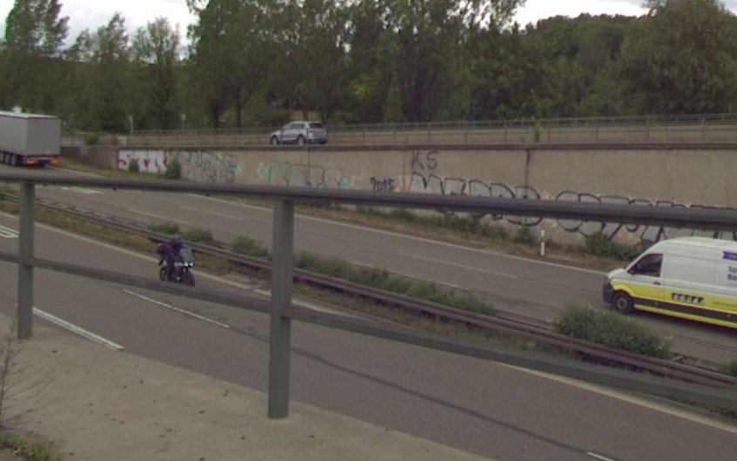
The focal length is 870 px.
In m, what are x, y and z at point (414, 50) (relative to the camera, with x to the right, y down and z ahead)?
(3.60, -13.68, 67.41)

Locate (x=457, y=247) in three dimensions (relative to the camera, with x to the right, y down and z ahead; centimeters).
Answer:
(416, 72, 4072)

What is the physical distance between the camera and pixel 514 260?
3779cm

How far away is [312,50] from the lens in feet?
209

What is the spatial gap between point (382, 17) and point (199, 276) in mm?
42137

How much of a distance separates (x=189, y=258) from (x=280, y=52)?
34955 millimetres

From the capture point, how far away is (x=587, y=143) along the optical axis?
45.5 metres

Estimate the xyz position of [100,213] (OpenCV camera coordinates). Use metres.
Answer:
(-14.36, -0.95, 48.24)

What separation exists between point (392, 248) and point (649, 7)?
63.7 feet

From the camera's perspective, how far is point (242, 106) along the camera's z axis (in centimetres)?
7679

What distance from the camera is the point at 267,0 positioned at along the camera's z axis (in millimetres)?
63923

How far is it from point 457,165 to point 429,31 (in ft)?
60.3

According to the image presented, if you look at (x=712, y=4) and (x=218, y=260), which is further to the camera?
(x=712, y=4)

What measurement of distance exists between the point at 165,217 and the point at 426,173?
14165 millimetres

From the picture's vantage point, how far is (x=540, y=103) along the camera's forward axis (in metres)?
52.4

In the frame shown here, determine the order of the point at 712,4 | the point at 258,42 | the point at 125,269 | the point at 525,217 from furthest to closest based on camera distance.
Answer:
the point at 258,42, the point at 712,4, the point at 525,217, the point at 125,269

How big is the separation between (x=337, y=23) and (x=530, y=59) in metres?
17.6

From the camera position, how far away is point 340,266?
29057 mm

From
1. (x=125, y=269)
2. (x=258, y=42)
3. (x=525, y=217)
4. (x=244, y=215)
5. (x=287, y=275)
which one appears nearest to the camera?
(x=287, y=275)

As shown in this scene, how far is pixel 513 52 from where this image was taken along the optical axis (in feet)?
174

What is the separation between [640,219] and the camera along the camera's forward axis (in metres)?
36.6

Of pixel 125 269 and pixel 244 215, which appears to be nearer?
pixel 125 269

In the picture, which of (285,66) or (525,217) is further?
(285,66)
